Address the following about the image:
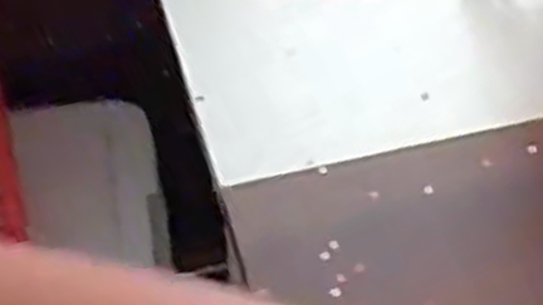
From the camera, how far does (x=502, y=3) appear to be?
0.673 m

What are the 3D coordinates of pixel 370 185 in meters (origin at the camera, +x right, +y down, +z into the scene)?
(0.056, 0.019, 0.562)

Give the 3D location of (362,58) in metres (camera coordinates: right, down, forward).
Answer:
(0.064, -0.066, 0.696)

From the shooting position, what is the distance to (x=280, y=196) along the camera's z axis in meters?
0.571

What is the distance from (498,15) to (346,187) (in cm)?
19.6

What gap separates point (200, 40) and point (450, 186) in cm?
22.0

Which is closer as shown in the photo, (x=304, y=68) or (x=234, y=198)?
(x=234, y=198)

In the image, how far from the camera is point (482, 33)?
26.60 inches

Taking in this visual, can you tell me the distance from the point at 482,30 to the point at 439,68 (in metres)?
0.043

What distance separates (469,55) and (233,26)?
0.165 m

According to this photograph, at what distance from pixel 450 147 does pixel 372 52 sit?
13.9 cm

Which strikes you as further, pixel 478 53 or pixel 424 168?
pixel 478 53

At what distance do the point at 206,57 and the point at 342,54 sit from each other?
0.095 metres

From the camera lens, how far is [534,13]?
665 millimetres

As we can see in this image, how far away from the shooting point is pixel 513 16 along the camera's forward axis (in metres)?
0.671

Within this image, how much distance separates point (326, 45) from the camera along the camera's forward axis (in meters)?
0.697

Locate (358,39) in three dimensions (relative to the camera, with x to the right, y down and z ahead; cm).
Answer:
(6.1, -8.0, 69.5)

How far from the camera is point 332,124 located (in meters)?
0.697

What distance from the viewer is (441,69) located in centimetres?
66.8

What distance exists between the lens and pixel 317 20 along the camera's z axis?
69.1 centimetres
